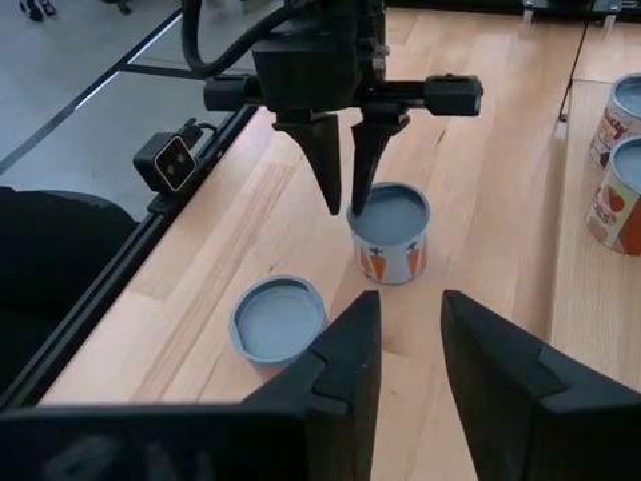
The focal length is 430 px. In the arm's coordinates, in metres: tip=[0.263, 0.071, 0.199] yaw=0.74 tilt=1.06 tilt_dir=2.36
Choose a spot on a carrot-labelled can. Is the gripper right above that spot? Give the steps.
Carrot-labelled can: pixel (390, 238)
Where the gripper would land: (419, 476)
Error right in the picture ~ -0.012 m
Error up in the picture ~ 0.153 m
Picture right, in the arm's axes = (cos(yaw), sin(yaw)) = (cos(0.74), sin(0.74)) = (0.738, 0.674)
Picture up, in the arm's axes = (-sin(yaw), cos(yaw)) = (-0.674, 0.738)
Move = error right * picture right + error up * picture up = -0.012 * (0.738, 0.674) + 0.153 * (-0.674, 0.738) = (-0.112, 0.105) m
New position = tip + move = (0.263, 0.071) + (-0.112, 0.105) = (0.151, 0.176) m
Length of the move = sqrt((-0.112)**2 + 0.105**2) = 0.154 m
Lined up (within 0.02 m)? 0.154 >= 0.02, so no
